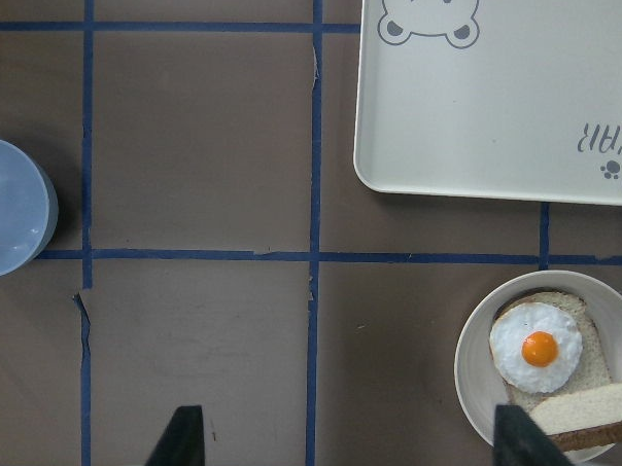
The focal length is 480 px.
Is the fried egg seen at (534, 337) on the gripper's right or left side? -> right
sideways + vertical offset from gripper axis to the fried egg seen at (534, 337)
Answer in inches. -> 8.3 in right / 2.7 in down
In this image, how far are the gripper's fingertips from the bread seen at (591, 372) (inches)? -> 17.0 in
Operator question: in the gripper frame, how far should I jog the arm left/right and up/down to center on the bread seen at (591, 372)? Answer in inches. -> 10.8 in right / 4.2 in down
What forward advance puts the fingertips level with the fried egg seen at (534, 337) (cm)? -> 30.9 cm
